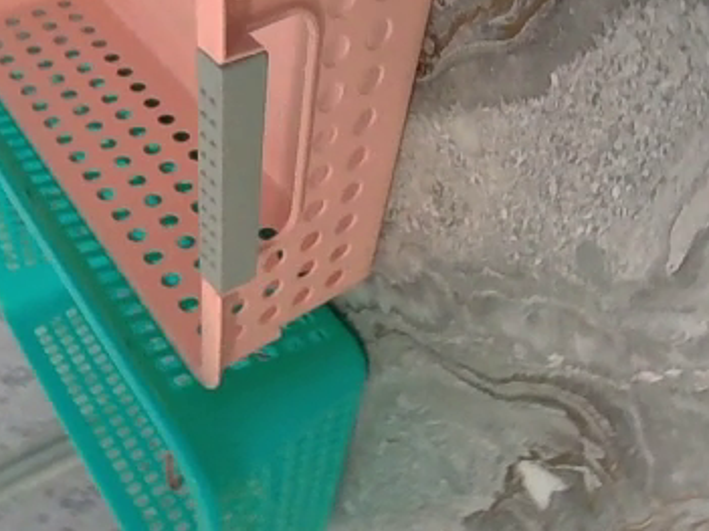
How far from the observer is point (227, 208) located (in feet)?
0.689

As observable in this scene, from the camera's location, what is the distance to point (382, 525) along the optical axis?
16.21 inches

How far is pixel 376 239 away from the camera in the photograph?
30.2 centimetres

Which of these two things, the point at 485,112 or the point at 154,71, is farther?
the point at 154,71

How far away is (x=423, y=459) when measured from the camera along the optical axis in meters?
0.348

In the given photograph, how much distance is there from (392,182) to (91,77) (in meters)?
0.192

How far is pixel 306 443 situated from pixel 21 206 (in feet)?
0.526

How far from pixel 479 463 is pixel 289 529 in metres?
0.119

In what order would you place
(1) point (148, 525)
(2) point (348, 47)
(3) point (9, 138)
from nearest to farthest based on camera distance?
(2) point (348, 47) → (3) point (9, 138) → (1) point (148, 525)

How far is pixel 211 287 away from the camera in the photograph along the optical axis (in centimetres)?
23.9

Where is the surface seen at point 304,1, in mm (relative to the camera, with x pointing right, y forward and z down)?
(-12, 192, -62)

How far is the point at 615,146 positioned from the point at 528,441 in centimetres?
11.7

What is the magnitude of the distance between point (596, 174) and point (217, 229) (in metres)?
0.100

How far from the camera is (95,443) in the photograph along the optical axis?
52.7 centimetres

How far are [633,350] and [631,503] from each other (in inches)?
2.20

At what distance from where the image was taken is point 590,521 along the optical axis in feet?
0.886

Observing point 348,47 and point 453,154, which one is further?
point 453,154

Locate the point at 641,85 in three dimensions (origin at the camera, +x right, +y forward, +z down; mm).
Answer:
(65, 196, -41)

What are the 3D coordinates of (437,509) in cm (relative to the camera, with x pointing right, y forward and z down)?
(3.7, 35.6, 11.1)

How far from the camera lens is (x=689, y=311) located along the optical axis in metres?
0.208

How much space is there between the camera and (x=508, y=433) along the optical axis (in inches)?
11.42

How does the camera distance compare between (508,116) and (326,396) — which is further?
(326,396)

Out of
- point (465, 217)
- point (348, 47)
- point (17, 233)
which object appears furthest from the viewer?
point (17, 233)
